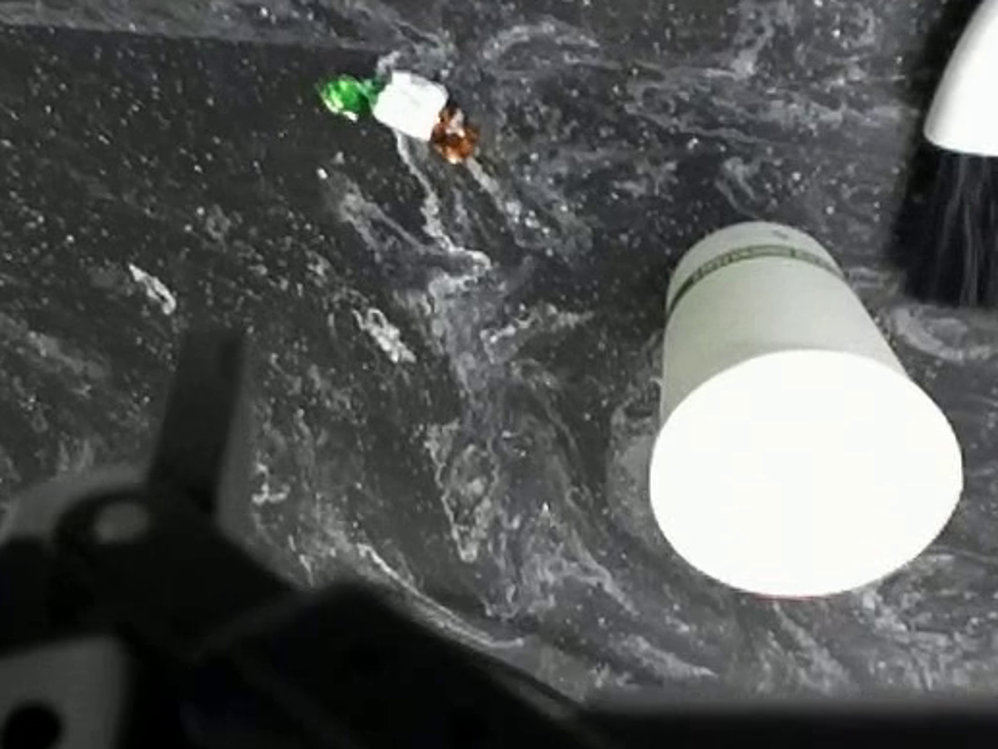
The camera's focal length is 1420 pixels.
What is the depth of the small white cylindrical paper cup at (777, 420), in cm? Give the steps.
Actual span ≈ 8.4 cm
Edges: (651, 511), (887, 342)
Apparent span = √((887 - 651)² + (511 - 342)²) = 290 px
Distance from the camera = focal length · actual span / apparent span = 1420 · 8.4 / 290 = 41.1 cm
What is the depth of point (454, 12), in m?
0.479
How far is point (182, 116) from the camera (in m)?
0.504
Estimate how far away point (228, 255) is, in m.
0.527
